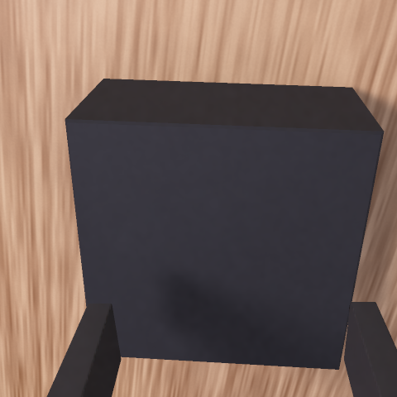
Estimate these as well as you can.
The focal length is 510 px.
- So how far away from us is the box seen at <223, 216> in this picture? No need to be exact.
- The box seen at <223, 216> sits about 160 mm away.
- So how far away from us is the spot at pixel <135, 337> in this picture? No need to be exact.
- The spot at pixel <135, 337> sits about 186 mm away.
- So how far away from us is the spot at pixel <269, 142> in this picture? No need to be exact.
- The spot at pixel <269, 142> sits about 147 mm away.
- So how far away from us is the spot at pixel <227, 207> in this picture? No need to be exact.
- The spot at pixel <227, 207> sits about 158 mm away.
